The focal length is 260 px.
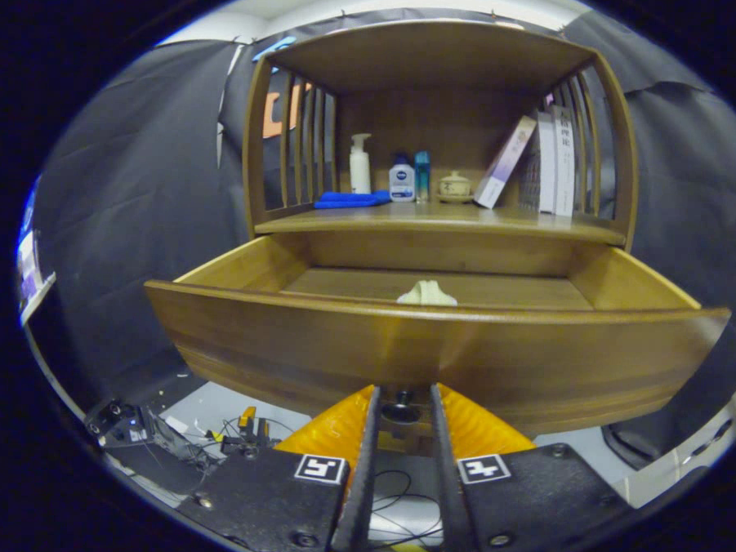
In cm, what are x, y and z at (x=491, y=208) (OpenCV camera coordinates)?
(22.5, -14.7, 43.8)

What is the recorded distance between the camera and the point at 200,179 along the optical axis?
0.950 metres

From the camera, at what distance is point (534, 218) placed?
332 mm

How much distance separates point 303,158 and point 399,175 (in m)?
0.224

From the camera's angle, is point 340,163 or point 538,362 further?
point 340,163

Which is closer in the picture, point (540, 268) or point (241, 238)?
point (540, 268)

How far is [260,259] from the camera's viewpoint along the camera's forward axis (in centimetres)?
37.1

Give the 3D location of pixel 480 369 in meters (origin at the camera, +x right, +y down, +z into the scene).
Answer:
(0.058, 0.057, 0.122)

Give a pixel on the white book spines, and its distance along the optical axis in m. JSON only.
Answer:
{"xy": [562, 159], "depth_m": 0.337}

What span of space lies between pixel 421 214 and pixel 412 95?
1.475 feet

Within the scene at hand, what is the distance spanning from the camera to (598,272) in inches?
10.08

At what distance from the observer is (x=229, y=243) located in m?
1.175

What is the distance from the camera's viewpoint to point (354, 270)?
46.9 cm

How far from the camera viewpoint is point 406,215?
0.355 meters

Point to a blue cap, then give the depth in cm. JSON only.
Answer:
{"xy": [402, 159], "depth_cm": 55.9}

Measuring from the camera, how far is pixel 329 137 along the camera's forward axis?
600 mm

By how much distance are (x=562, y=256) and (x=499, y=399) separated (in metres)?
0.347

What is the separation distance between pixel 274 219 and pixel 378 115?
0.423 metres
